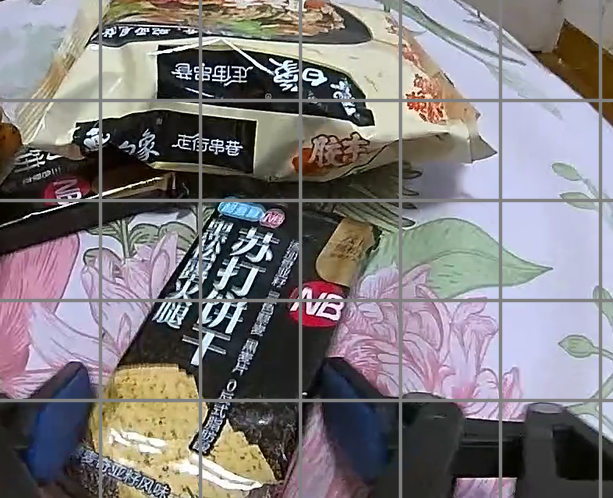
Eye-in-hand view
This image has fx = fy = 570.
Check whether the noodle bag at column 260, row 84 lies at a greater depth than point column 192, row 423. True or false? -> true
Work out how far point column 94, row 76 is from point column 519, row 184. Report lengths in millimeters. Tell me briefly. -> Straight line: 173 millimetres.
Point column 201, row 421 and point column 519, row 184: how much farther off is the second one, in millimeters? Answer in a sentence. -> Point column 519, row 184 sits 108 millimetres further back.
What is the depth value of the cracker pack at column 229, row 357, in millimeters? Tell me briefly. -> About 139 millimetres.
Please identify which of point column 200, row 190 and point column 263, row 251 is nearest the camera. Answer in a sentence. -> Point column 263, row 251 is closer to the camera.
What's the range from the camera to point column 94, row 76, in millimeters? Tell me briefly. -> 180 millimetres.
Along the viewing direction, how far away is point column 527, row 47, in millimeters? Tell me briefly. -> Somewhere near 1539 millimetres.
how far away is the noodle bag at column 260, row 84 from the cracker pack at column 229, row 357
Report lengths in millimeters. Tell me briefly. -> Estimated: 93 millimetres.
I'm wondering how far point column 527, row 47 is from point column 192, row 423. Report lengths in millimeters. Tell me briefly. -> 1685 millimetres
